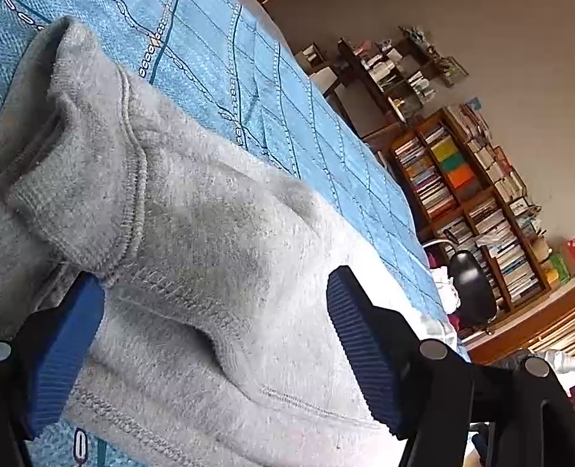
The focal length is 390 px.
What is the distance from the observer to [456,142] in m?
2.757

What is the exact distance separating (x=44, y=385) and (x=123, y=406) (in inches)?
2.28

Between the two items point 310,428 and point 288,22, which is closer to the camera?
point 310,428

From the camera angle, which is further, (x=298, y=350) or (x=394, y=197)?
(x=394, y=197)

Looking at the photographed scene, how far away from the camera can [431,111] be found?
10.128 feet

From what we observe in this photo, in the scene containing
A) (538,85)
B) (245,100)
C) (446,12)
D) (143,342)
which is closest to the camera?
(143,342)

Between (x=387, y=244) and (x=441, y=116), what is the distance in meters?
2.469

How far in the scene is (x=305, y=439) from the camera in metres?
0.219

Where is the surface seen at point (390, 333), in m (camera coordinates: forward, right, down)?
(0.094, 0.026, 0.026)

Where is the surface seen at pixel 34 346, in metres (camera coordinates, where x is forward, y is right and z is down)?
(0.070, -0.054, 0.028)

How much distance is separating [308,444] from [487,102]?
3.297 metres

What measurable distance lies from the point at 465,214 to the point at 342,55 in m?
2.014

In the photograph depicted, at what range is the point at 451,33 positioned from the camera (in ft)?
10.633

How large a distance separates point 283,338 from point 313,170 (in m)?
0.416

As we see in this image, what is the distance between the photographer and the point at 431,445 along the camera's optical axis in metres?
0.059

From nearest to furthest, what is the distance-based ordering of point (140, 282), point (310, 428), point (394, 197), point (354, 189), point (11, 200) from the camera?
point (11, 200) < point (140, 282) < point (310, 428) < point (354, 189) < point (394, 197)

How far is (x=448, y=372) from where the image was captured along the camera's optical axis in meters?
0.077

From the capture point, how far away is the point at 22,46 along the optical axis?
15.7 centimetres

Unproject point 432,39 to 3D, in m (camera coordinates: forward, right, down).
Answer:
(3.323, 1.527, -1.818)

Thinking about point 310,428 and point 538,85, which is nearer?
point 310,428

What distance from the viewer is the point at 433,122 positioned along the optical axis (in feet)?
9.476

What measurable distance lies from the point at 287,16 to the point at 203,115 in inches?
201.72

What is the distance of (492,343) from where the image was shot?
2.262m
